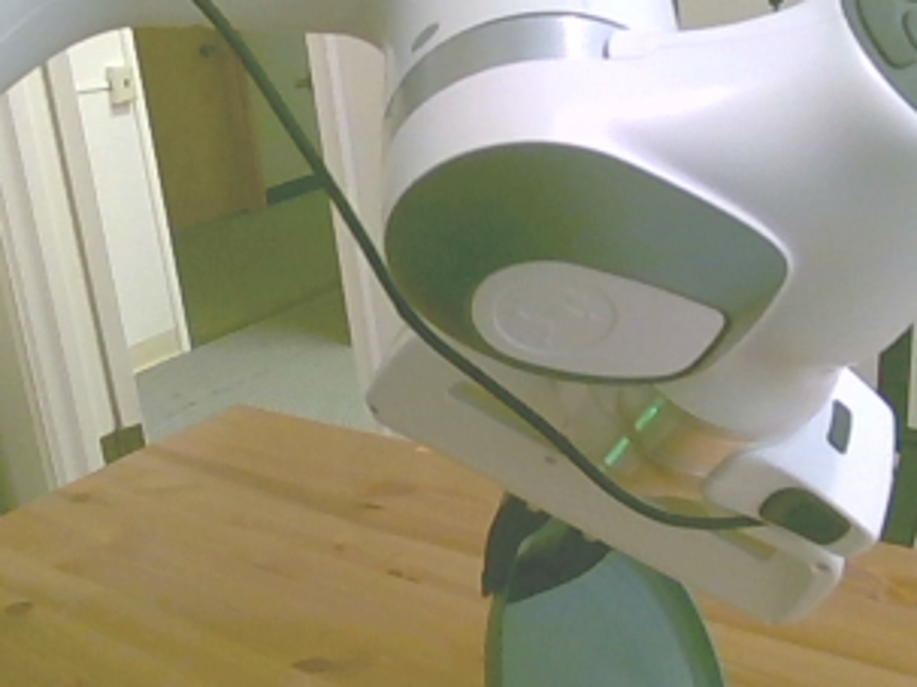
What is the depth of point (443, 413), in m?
0.476
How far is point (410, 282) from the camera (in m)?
0.333
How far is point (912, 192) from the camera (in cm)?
30.7
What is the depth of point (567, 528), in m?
0.506
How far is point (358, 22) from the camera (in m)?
0.411
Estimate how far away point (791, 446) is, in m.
0.407
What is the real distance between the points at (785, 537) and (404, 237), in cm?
20.4
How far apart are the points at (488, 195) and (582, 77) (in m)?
0.041
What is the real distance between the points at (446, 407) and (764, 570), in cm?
13.9
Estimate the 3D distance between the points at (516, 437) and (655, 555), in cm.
7.8
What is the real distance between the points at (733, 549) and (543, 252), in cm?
21.5
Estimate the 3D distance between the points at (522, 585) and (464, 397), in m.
0.129
